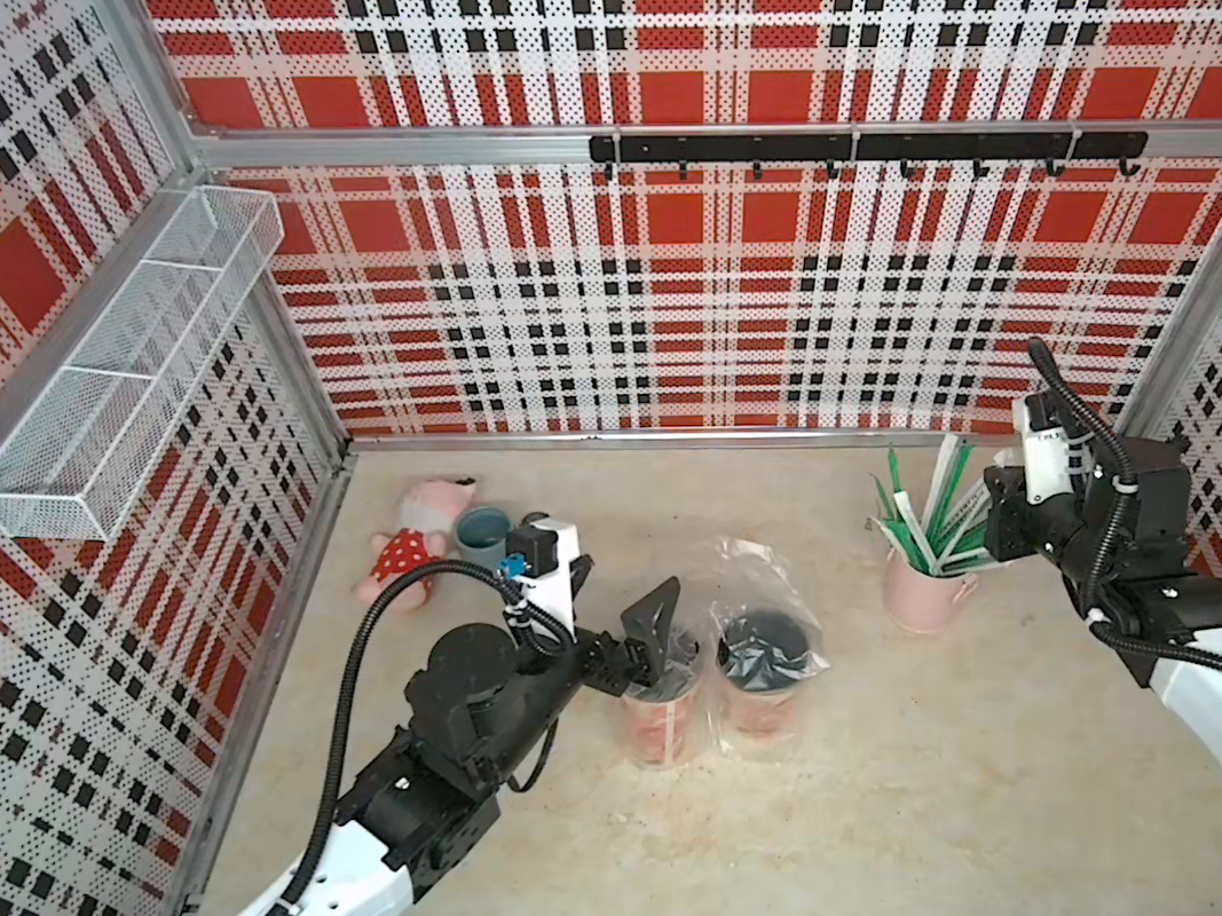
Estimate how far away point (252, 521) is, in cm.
106.6
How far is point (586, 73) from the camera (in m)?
0.870
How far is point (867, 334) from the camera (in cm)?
116.1
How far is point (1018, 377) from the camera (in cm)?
120.7
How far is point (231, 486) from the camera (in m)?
1.027
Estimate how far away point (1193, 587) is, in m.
0.578
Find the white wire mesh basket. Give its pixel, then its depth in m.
(126, 364), 0.775 m
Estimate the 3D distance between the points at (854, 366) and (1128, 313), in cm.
36.2
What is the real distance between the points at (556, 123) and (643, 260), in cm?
19.8
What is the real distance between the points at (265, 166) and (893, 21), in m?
0.699
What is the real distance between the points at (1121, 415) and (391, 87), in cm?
105.8
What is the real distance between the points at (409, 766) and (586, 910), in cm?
34.4
